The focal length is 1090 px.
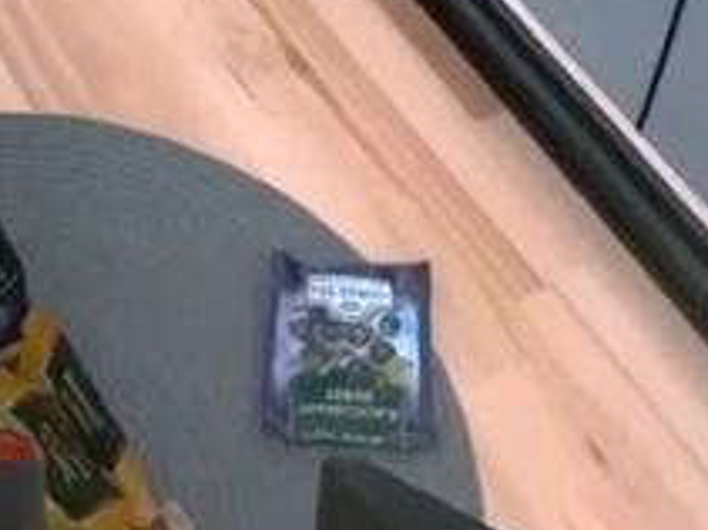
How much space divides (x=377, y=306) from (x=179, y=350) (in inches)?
3.04

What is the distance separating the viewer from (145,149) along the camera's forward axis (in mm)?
458

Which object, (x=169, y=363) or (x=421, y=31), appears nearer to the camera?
(x=169, y=363)

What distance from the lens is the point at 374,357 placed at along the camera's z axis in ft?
1.384

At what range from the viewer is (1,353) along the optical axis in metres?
0.339

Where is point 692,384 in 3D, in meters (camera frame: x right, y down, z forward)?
(0.123, 0.046, 0.450)

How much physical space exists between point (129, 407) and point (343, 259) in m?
0.107

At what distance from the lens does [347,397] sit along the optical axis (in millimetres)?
414

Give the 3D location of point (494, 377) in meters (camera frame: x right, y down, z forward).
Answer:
(0.050, 0.043, 0.436)

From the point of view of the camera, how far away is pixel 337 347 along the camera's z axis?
1.380 feet

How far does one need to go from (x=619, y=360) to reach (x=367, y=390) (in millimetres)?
100

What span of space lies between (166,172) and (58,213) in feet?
0.159

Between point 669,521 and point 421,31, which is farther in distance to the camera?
point 421,31

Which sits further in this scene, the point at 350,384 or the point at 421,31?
the point at 421,31

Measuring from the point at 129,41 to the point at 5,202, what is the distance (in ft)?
0.330

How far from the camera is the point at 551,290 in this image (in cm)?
46.0

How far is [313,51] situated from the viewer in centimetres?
50.0

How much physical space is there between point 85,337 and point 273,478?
3.55 inches

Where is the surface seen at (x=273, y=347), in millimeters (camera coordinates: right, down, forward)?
(-32, 31, 418)

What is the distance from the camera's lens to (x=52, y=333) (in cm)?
33.2

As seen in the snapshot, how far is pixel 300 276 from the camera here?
428mm
